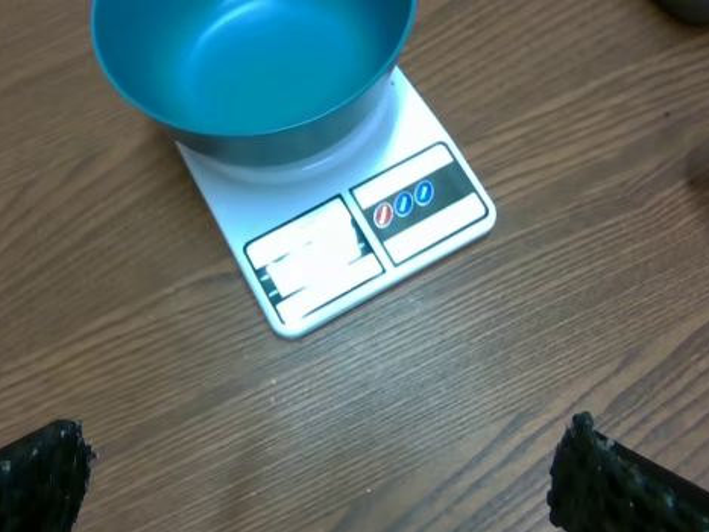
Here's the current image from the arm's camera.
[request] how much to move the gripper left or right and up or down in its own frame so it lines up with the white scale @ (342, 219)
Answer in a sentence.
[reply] It's 0.8cm to the right and 2.9cm down.
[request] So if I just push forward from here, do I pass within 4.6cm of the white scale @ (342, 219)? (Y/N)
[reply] Y
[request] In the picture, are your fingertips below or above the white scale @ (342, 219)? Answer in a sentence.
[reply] In the picture, the fingertips are below the white scale @ (342, 219).
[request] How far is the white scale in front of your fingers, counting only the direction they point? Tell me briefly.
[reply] 21.1cm along the approach axis.
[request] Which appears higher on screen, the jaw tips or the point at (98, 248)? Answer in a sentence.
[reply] The point at (98, 248) is higher in the photo.
